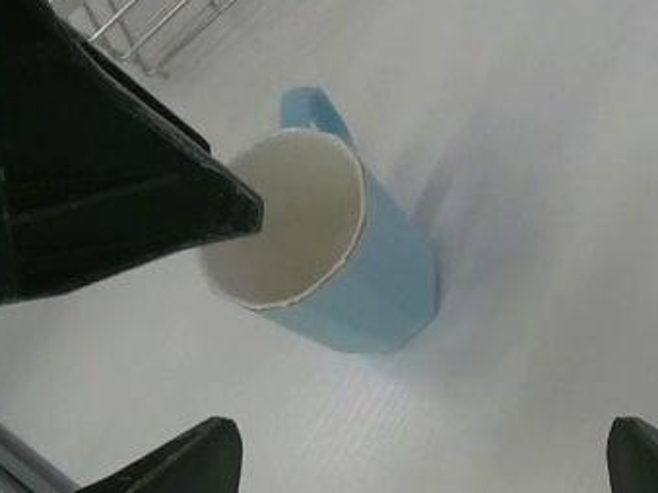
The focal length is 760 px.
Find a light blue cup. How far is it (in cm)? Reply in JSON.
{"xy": [338, 266], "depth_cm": 29.5}
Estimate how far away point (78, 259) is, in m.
0.203
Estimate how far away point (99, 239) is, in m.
0.207
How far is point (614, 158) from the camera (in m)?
0.387
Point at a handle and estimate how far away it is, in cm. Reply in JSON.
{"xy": [309, 107], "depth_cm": 34.1}
